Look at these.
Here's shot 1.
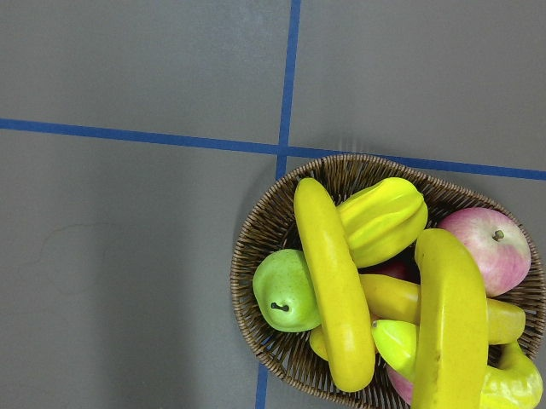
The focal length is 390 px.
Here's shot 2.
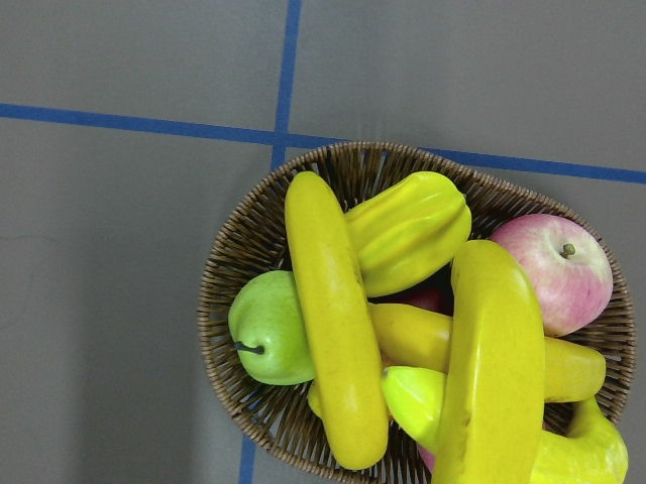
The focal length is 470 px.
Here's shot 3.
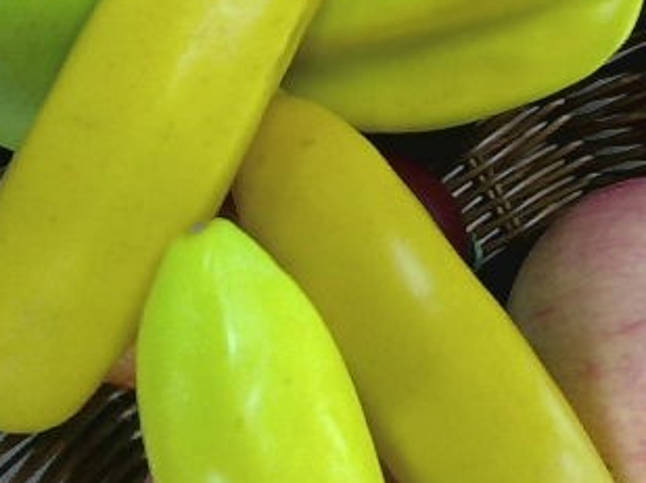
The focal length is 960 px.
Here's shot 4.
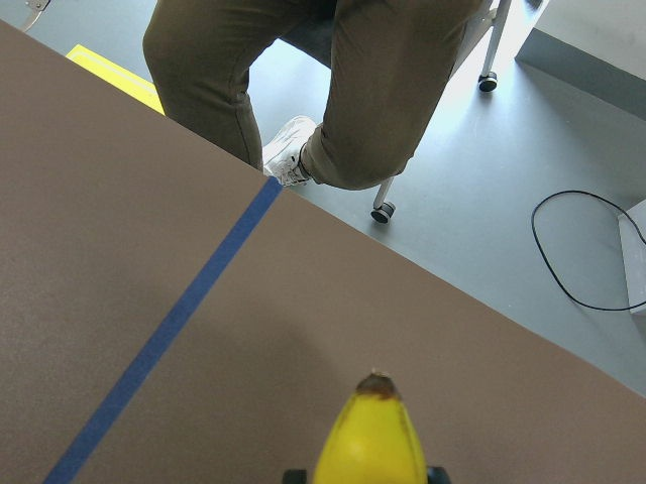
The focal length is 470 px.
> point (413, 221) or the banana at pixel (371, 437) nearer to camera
The banana at pixel (371, 437)
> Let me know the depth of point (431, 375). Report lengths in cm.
23.1cm
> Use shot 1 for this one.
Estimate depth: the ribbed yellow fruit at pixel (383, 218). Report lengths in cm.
33.3cm
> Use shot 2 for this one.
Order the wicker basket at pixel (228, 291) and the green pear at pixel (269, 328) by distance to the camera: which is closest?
The green pear
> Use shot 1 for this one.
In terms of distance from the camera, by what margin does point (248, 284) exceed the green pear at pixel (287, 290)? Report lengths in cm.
5.7cm
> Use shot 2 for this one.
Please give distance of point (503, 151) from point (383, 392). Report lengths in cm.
22.3cm
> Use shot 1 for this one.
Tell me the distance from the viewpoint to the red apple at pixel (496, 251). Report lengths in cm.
33.2cm
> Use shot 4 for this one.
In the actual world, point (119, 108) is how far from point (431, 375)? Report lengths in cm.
23.0cm
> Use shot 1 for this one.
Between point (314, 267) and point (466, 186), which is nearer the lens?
Point (314, 267)
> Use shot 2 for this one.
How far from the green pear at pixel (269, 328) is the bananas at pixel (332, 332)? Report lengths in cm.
3.7cm
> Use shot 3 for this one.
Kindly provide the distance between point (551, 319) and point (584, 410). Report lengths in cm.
2.3cm
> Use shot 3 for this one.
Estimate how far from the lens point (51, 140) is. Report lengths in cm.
17.6cm
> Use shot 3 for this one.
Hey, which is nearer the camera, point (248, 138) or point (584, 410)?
Point (248, 138)
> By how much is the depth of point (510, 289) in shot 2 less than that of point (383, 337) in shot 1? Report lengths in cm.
5.9cm
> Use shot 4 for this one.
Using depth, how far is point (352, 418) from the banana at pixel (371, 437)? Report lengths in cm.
0.9cm
